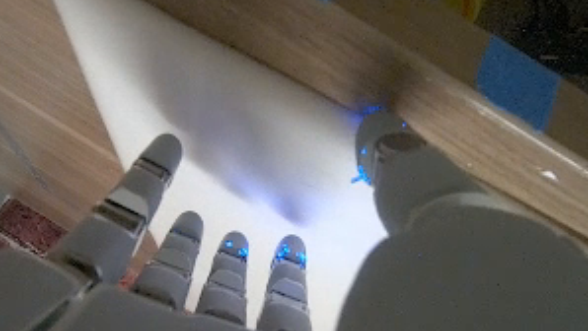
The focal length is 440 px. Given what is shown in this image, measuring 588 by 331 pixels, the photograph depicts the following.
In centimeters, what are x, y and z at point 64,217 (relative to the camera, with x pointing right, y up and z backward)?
(-36.1, -7.7, -65.5)

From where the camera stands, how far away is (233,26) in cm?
14.8

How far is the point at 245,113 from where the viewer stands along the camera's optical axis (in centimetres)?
16.5

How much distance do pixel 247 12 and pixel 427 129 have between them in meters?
0.07

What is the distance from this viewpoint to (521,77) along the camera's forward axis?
132 mm

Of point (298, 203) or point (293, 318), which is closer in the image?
point (293, 318)

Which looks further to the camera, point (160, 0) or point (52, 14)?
point (52, 14)

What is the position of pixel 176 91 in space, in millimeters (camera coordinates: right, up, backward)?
(-48, 27, -176)

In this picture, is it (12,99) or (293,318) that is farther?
(12,99)

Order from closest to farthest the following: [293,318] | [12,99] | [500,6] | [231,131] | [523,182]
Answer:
[293,318], [523,182], [231,131], [12,99], [500,6]

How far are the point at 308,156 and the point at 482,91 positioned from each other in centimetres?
6.2

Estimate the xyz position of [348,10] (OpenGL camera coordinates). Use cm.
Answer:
(1.4, 3.9, -12.7)

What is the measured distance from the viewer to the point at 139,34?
16.0 centimetres

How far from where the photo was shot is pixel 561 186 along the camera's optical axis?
0.462 ft

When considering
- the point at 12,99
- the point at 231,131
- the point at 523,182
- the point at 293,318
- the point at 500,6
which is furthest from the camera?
the point at 500,6

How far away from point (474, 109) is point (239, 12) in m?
0.08

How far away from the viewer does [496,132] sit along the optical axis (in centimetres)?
13.6

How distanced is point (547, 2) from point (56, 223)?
103.9 centimetres

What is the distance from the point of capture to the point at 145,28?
15.7cm

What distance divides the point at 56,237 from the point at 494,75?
2.582 ft

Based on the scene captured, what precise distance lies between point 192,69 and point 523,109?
107 millimetres

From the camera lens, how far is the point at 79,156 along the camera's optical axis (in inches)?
13.69

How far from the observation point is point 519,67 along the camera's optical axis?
133 mm
